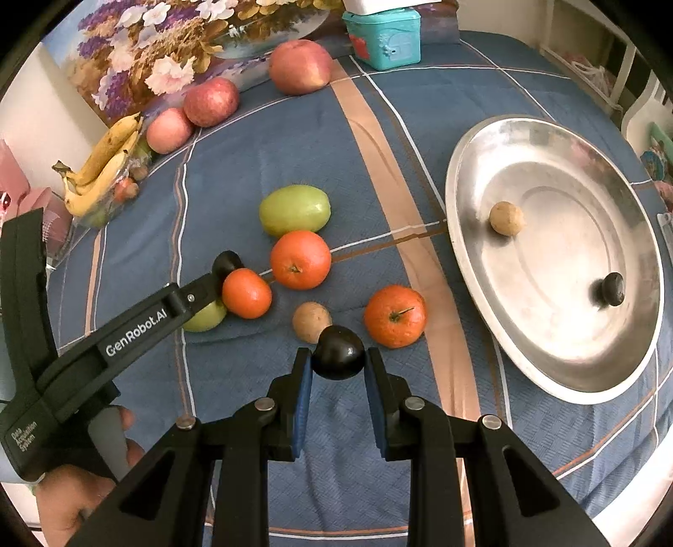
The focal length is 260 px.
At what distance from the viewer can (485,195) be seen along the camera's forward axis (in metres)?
0.17

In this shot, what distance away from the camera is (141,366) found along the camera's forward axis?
203mm

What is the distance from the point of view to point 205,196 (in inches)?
9.16

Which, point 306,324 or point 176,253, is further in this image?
point 176,253

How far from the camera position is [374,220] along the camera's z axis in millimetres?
182

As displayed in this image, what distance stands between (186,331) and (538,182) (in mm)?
336

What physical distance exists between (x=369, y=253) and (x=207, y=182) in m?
0.19

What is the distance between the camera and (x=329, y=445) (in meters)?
0.15

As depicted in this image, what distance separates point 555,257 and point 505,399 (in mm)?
113

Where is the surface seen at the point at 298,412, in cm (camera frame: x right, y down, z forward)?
(-1.2, 3.9, 7.6)

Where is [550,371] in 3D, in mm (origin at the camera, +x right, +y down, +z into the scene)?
(129, 50, 109)

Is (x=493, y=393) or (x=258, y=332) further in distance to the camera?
(x=258, y=332)

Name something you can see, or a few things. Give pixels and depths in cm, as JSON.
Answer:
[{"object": "tray", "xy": [470, 269], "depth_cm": 12.9}, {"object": "dark plum", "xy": [338, 352], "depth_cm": 11.1}]

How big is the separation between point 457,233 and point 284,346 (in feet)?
0.44

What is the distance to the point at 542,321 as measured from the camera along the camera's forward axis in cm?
13.6

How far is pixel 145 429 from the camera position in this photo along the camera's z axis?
18.4cm

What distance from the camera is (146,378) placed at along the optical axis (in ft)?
0.65

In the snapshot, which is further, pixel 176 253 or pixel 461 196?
pixel 176 253
